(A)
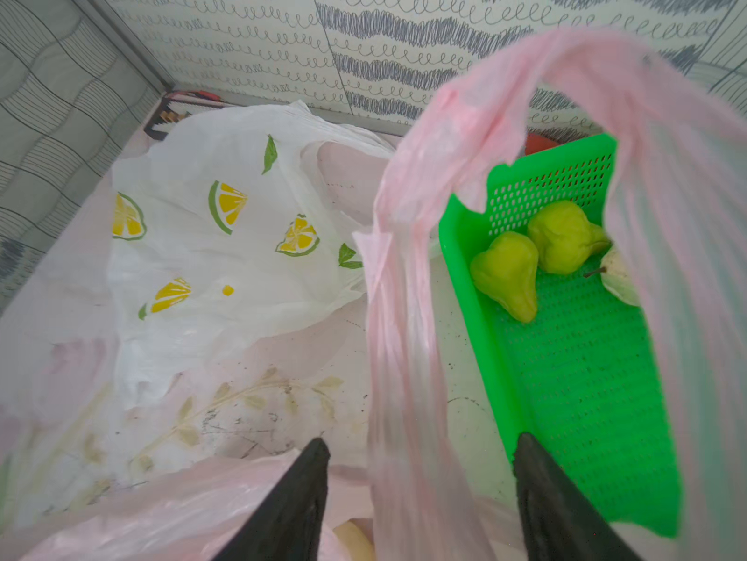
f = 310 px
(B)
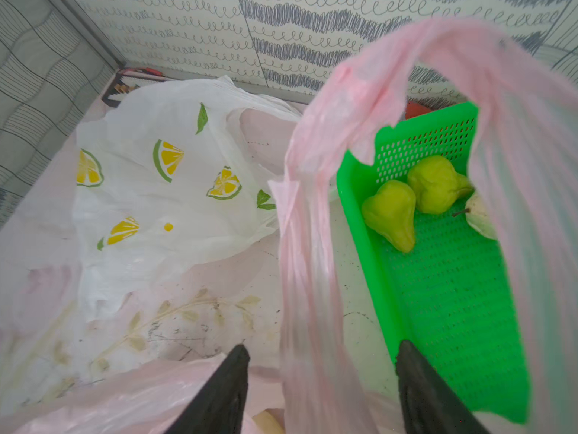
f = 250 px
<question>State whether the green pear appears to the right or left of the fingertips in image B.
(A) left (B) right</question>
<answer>B</answer>
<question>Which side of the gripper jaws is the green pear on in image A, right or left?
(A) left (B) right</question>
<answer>B</answer>
